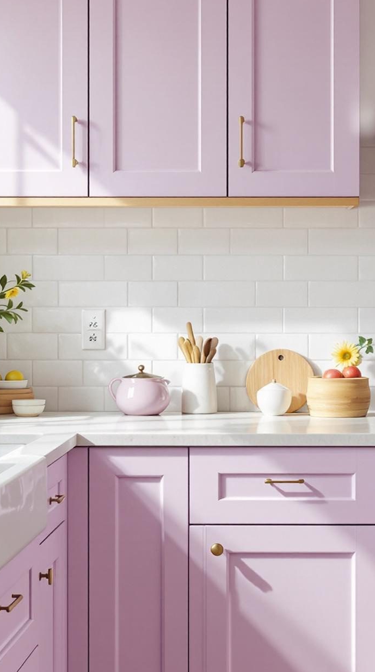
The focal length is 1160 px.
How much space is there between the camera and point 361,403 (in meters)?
3.54

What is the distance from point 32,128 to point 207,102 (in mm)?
533

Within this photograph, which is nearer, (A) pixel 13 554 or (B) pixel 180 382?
(A) pixel 13 554

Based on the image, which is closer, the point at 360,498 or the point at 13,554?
the point at 13,554

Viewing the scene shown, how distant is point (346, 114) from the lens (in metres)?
3.43

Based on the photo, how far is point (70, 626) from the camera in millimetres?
3259

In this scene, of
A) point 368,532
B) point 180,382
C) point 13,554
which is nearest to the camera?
point 13,554

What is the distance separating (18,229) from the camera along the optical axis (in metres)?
3.82

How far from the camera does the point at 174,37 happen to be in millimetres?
3456

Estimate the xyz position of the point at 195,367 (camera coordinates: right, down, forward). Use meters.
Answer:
(0.02, 0.10, 3.66)

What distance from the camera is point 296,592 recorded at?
127 inches

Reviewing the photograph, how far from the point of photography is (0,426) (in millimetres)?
3387

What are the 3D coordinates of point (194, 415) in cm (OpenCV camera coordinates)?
(2, 25, 365)

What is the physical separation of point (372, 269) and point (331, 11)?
33.1 inches

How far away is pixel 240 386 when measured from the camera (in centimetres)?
378

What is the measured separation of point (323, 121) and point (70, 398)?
4.00 ft

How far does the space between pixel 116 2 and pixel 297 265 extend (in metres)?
1.01

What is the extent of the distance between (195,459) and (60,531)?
41cm

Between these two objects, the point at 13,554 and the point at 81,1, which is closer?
the point at 13,554

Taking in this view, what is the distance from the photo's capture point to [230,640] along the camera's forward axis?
3243 millimetres

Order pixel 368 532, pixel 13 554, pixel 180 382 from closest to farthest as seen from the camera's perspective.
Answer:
pixel 13 554 → pixel 368 532 → pixel 180 382

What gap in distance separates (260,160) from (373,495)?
1.04 meters

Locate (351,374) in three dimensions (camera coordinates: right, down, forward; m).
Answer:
(0.51, 0.12, 3.57)
